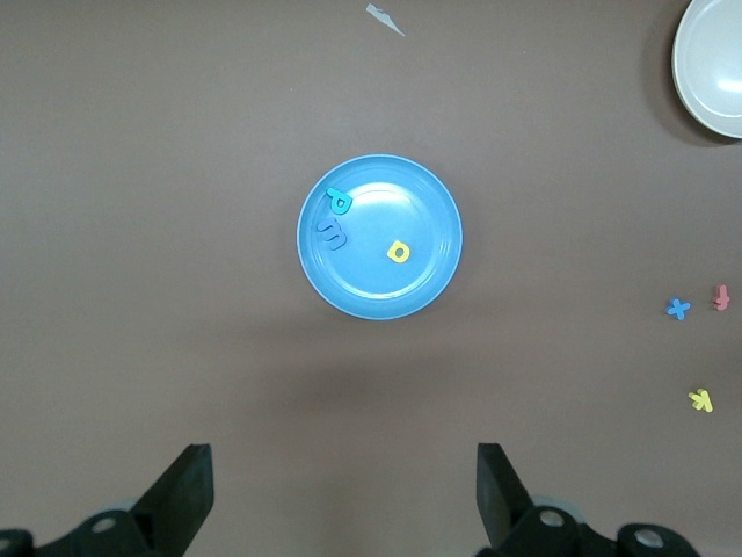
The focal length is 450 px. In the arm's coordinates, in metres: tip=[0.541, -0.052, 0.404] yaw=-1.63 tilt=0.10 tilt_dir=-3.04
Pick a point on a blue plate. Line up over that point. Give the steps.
Blue plate: at (379, 237)
Going straight down, the gripper lands at: (361, 275)
Gap right in the image ≈ 0.023 m
Gap up in the image ≈ 0.046 m
Image right, in the arm's axes = (cos(yaw), sin(yaw)) = (cos(-1.63), sin(-1.63)) = (-0.059, -0.998)
Image up, in the arm's axes = (-sin(yaw), cos(yaw)) = (0.998, -0.059)
Move = gap right × image right + gap up × image up = 0.023 × (-0.059, -0.998) + 0.046 × (0.998, -0.059) = (0.045, -0.026) m
New position = tip + move = (0.541, -0.052) + (0.045, -0.026) = (0.586, -0.078) m
Distance to move = √(0.045² + (-0.026)²) = 0.052 m
Lined up before moving (within 0.02 m)? 0.052 ≥ 0.02, so no
